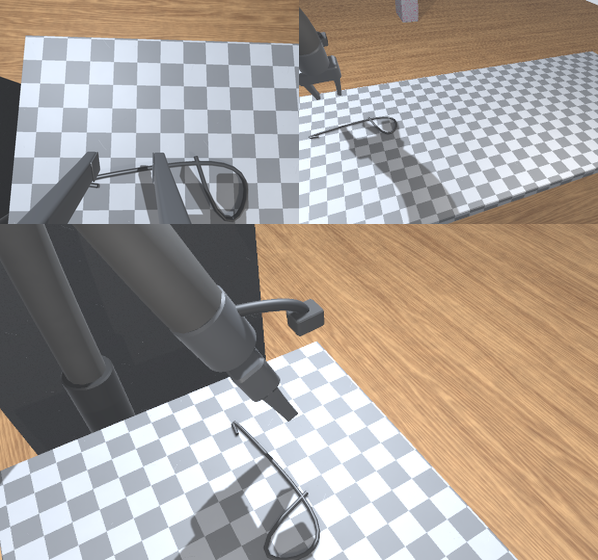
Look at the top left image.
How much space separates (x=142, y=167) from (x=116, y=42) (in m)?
0.206

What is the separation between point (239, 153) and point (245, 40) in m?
1.262

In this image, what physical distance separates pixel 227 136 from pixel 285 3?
1.638 metres

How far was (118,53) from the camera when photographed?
250mm

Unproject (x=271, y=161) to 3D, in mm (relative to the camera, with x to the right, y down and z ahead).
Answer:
(195, 79, 242)

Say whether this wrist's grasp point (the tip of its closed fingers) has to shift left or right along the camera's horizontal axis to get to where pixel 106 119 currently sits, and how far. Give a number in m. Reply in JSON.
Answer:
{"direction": "left", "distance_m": 0.047}

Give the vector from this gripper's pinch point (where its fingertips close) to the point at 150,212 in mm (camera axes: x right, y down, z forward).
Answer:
(22, 107, 93)

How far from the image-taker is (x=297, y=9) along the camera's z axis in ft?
3.968

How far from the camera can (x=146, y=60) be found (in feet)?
0.821

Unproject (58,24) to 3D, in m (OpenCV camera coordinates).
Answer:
(-0.673, -0.652, 1.124)

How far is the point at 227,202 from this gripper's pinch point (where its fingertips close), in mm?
196

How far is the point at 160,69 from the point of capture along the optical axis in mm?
250

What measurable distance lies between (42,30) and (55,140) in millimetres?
1268

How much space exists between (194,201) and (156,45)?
257 millimetres

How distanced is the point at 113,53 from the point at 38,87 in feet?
0.426

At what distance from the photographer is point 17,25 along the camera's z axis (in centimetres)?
111.2

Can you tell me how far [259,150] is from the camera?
243 millimetres

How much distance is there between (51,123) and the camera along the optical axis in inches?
9.24

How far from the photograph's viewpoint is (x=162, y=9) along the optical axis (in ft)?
3.827

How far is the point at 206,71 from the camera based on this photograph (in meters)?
0.252

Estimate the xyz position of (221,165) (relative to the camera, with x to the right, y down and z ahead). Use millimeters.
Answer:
(110, 82, 232)

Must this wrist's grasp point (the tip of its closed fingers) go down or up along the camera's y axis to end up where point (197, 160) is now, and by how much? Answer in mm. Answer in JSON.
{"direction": "down", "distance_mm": 31}
